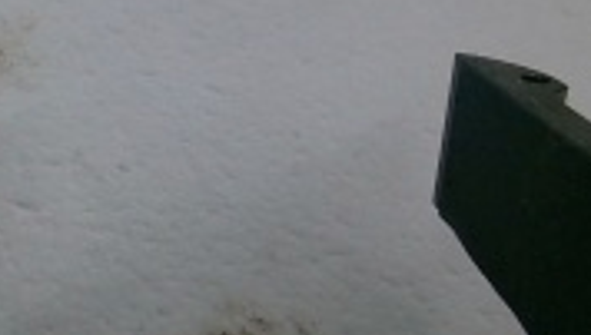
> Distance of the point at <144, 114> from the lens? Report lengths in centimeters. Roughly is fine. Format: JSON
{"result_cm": 14}
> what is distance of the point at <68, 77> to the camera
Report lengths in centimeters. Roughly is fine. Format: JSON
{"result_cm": 14}
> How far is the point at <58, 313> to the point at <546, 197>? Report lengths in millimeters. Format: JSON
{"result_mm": 74}
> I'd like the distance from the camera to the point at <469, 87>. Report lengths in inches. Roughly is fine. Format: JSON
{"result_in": 4}
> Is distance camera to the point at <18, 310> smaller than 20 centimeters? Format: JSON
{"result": true}
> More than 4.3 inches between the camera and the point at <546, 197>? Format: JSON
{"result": false}
